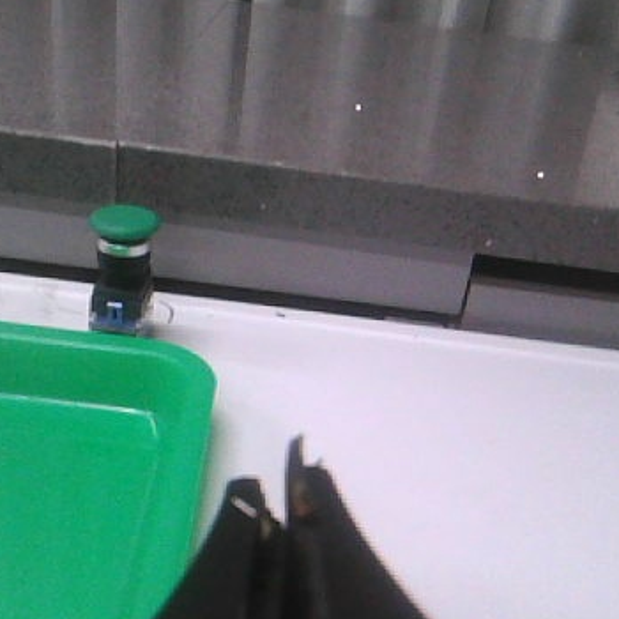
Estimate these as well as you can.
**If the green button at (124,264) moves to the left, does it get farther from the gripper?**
yep

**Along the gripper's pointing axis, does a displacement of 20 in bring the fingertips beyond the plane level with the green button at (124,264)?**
yep

